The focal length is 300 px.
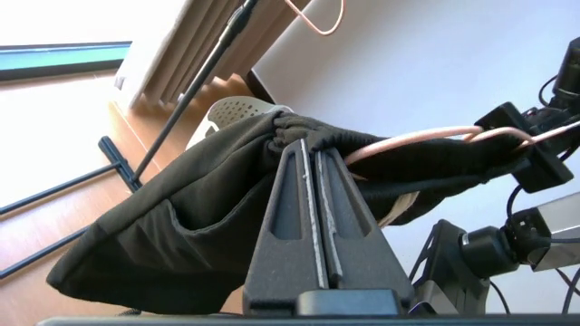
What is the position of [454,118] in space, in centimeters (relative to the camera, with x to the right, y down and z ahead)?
(72.4, -19.7, 126.8)

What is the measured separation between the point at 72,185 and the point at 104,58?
1.996ft

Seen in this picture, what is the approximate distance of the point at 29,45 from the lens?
1089 millimetres

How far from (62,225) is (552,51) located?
1.746m

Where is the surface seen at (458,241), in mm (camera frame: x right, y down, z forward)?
(339, 155, 580)

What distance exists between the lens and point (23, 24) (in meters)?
1.067

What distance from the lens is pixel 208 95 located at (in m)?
1.587

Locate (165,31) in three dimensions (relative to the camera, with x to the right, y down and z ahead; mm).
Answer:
(-396, -428, 943)

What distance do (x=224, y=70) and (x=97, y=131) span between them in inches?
27.97

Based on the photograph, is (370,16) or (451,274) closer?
(451,274)

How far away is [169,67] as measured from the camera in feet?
3.641

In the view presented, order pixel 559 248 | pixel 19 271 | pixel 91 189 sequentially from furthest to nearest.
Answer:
1. pixel 91 189
2. pixel 19 271
3. pixel 559 248

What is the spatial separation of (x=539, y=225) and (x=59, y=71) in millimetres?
1529

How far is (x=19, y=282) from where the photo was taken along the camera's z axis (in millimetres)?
777

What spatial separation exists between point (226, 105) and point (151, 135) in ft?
1.131

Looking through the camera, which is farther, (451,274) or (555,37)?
(555,37)

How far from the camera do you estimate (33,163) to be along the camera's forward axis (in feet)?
3.061

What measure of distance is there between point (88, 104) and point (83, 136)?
152 mm

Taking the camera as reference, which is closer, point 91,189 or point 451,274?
point 451,274

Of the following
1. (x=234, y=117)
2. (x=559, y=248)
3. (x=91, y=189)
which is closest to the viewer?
(x=559, y=248)

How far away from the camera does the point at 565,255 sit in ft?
1.485

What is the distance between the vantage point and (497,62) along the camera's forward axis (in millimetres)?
1127

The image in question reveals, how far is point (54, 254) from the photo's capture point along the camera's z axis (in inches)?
33.41
